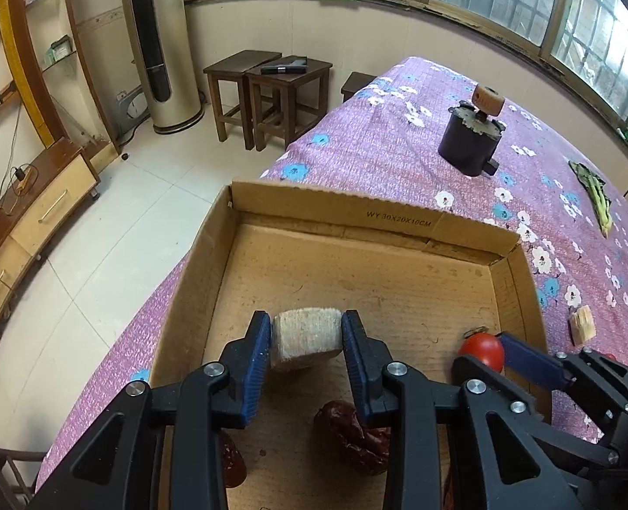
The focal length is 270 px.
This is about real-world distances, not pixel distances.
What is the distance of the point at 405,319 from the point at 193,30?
196.9 cm

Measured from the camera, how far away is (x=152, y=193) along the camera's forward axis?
1.179 m

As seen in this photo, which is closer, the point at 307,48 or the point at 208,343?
the point at 208,343

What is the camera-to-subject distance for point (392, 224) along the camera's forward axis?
157 mm

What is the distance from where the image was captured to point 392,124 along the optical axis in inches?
9.94

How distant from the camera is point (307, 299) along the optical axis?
14.8 centimetres

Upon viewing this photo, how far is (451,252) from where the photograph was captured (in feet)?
0.565

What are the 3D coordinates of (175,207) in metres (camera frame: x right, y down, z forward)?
(-0.652, -0.222, 1.138)

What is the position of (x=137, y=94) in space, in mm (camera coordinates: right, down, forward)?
(-1204, -1099, 1305)

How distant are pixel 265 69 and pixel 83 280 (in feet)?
4.151

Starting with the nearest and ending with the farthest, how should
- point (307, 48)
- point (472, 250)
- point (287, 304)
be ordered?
point (287, 304) < point (472, 250) < point (307, 48)

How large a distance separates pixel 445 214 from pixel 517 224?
0.122 m

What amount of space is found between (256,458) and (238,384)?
6.8 cm

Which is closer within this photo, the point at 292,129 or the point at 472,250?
the point at 472,250

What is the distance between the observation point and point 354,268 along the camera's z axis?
162 mm

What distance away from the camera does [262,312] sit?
0.112m

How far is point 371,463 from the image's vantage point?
0.283ft

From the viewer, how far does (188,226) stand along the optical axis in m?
1.085

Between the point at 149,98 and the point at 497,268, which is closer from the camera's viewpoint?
the point at 497,268

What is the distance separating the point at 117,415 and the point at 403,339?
0.461 ft

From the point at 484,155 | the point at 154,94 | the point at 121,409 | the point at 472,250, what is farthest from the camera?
the point at 154,94

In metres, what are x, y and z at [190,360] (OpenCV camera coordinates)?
(-0.059, 0.051, 0.112)

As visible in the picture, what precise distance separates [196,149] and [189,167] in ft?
0.516
